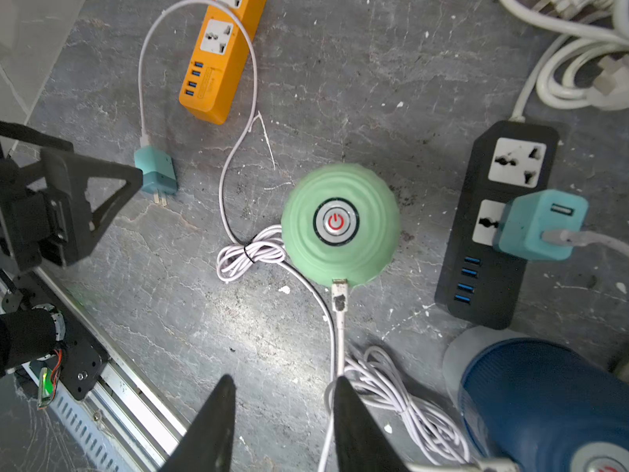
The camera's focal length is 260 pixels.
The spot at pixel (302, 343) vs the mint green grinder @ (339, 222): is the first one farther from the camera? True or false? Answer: true
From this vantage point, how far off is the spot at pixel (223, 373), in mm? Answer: 295 mm
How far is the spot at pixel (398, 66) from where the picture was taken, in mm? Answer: 283 mm
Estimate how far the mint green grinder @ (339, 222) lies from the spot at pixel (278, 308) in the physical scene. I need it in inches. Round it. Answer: 6 in
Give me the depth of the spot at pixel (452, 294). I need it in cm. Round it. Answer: 24 cm
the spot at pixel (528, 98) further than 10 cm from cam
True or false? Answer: true
